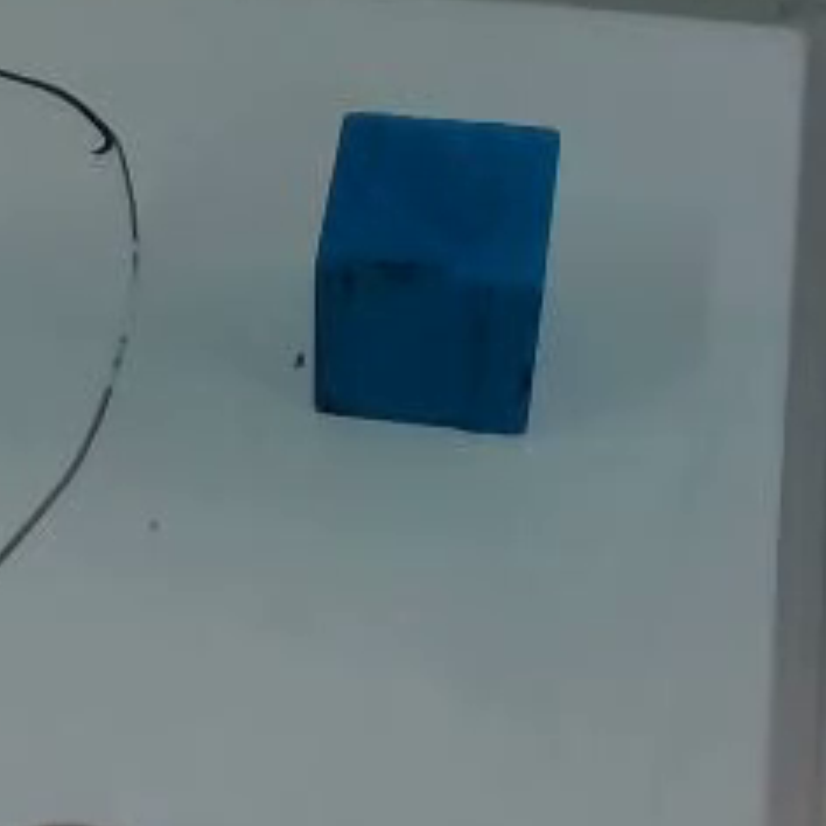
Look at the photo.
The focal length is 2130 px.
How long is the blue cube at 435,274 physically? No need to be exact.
That's around 7 centimeters.
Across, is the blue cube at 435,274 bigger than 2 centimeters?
yes
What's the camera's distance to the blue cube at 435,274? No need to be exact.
The depth is 44 centimeters.
